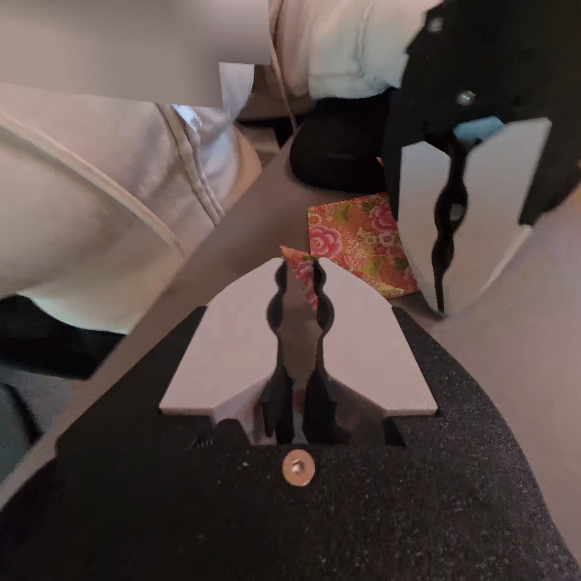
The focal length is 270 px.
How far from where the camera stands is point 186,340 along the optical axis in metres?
0.084

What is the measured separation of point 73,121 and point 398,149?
162 millimetres

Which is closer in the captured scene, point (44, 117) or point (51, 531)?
point (51, 531)

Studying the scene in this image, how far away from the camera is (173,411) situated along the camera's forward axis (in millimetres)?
66

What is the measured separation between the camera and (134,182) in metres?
0.164

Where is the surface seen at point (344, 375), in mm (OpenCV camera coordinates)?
(15, 22, 72)

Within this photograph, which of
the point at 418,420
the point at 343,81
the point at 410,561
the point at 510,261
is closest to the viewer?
the point at 410,561

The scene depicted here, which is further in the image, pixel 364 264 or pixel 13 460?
pixel 13 460

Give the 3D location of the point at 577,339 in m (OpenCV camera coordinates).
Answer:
(0.138, 0.023, 0.125)

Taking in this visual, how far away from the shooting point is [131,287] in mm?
236

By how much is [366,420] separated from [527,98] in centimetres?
13.5

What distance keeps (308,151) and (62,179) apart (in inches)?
6.77

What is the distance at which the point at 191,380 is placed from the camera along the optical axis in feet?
0.236

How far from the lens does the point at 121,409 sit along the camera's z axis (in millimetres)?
66

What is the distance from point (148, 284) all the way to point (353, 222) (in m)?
0.178

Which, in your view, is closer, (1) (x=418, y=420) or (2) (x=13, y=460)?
(1) (x=418, y=420)

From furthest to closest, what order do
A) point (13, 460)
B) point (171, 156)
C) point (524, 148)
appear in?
point (13, 460)
point (171, 156)
point (524, 148)

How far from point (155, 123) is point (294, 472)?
0.182 meters

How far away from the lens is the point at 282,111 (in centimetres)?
36.3

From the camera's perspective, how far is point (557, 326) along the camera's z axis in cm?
13.0

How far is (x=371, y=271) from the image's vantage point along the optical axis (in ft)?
0.583

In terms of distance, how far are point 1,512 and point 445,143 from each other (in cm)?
31.2

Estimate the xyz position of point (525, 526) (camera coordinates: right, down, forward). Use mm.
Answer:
(40, 40, 46)
